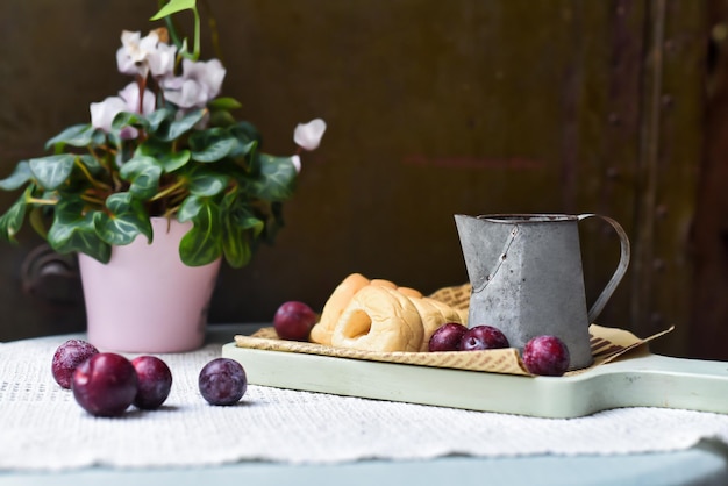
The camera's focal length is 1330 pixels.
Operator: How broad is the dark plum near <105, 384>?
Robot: 4.9 cm
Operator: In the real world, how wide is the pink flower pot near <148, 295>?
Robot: roughly 13.6 cm
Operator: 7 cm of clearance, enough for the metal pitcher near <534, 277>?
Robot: no
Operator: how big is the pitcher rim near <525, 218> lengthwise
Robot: Maybe 10.2 cm.
